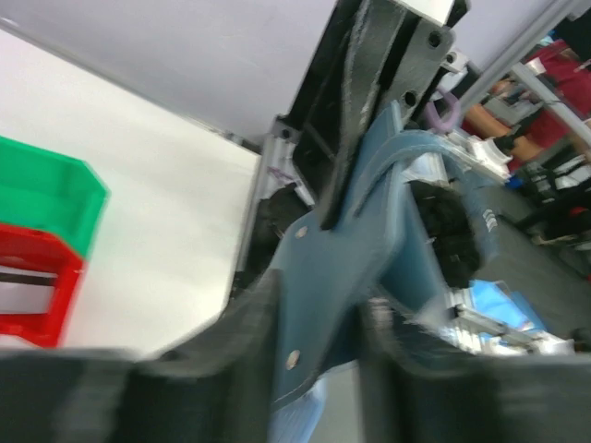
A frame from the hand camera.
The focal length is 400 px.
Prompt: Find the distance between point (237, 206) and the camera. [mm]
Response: roughly 746 millimeters

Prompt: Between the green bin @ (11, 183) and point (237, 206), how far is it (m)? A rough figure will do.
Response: roughly 0.33 meters

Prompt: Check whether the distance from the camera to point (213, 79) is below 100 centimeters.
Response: yes

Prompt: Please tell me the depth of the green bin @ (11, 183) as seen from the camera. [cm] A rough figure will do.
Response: roughly 56 centimeters

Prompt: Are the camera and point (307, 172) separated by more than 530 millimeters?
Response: no

